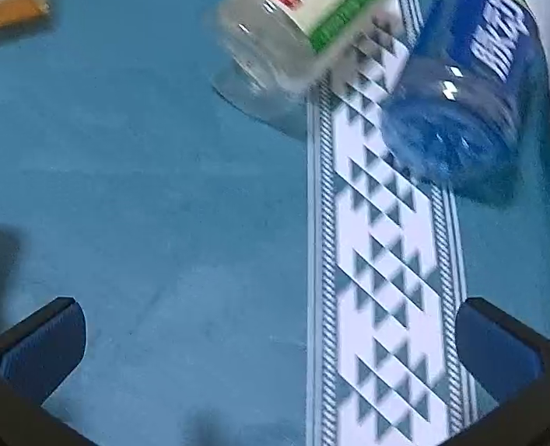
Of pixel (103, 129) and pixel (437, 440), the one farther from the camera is pixel (103, 129).
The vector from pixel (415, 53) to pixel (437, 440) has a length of 16.5 centimeters.
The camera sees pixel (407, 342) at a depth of 23.4 centimeters.
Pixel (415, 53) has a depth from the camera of 24.5 centimeters.
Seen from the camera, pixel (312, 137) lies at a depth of 28.2 centimeters.
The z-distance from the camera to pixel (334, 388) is 22.7 centimeters.
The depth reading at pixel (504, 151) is 22.8 centimeters.
